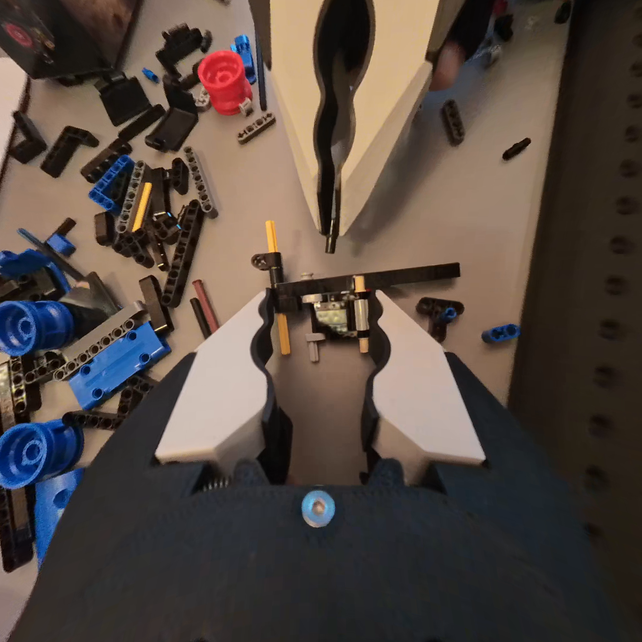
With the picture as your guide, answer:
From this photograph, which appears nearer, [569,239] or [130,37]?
[569,239]

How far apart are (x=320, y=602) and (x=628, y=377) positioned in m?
0.155

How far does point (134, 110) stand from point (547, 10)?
30.1 centimetres

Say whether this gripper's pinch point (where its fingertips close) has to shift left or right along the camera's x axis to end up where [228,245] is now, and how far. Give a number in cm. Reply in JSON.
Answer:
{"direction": "left", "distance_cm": 5.9}

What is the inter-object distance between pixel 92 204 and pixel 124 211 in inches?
1.38

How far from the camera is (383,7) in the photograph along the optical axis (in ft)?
0.286

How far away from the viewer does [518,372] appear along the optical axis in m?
0.138

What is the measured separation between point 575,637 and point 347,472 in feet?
0.361

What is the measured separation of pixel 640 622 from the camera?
0.098 m

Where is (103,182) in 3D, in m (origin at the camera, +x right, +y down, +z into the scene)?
(-0.149, -0.095, 0.184)

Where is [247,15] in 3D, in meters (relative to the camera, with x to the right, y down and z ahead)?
(-0.058, -0.243, 0.214)

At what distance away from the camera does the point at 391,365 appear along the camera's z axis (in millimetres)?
86

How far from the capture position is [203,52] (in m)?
0.209

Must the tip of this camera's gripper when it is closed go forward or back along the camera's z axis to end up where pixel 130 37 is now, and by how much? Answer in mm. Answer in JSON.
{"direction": "forward", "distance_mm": 70}

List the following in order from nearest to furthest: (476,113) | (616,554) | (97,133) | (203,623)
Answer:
(203,623) < (616,554) < (476,113) < (97,133)

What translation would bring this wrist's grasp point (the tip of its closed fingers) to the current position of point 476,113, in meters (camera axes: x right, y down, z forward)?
(0.101, -0.119, 0.024)

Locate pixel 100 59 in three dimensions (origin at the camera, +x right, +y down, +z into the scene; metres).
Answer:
(-0.162, -0.193, 0.198)

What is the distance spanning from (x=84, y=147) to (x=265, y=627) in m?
0.294

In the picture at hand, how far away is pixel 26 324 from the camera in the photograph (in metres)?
0.157

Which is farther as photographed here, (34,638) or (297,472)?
(297,472)

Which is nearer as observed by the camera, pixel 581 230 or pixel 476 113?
pixel 581 230

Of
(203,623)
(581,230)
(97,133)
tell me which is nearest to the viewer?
(203,623)

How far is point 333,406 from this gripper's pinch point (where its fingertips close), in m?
0.062

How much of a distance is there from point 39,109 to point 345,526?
1.149 ft

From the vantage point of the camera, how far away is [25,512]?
0.467ft

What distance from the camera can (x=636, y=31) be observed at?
153mm

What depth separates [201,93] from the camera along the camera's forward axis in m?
0.197
